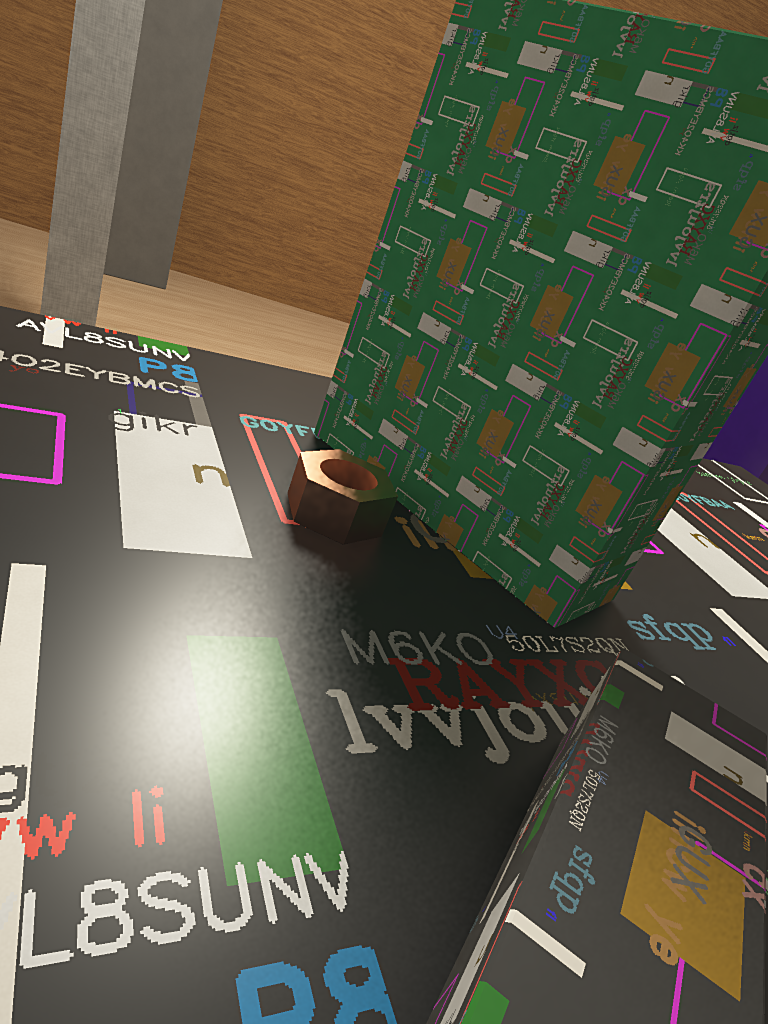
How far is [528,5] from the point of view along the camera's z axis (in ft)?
0.81

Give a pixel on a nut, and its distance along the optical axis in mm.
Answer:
(338, 502), 263 mm

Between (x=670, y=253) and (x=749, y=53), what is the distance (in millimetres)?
58

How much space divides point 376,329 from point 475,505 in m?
0.10

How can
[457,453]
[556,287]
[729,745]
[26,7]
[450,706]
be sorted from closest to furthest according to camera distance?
[729,745]
[450,706]
[556,287]
[457,453]
[26,7]

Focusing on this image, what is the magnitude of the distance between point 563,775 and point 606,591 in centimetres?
15.3

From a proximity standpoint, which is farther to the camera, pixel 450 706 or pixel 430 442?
pixel 430 442

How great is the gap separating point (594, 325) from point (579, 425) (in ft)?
0.12

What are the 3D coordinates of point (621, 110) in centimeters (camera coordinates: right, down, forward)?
(8.0, -13.6, 23.0)

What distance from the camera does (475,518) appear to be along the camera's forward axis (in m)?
0.29

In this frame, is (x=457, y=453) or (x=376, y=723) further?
(x=457, y=453)

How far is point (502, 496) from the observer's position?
0.28 metres

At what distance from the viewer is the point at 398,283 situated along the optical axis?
30.4 centimetres

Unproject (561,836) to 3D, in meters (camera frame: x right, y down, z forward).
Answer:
(0.034, 0.061, 0.129)

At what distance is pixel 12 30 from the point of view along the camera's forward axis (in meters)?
2.42

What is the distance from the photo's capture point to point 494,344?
0.899 ft

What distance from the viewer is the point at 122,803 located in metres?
0.15

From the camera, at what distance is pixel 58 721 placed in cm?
15.9
